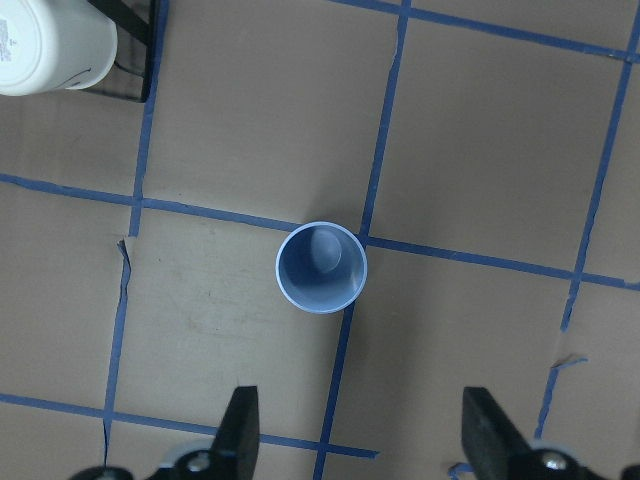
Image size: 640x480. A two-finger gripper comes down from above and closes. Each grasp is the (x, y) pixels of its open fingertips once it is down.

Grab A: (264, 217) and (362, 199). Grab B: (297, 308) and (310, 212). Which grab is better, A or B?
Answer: B

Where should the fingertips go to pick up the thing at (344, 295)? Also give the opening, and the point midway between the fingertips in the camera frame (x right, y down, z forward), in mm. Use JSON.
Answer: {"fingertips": [[271, 269], [369, 255]], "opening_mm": 90, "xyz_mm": [-3, 21, 421]}

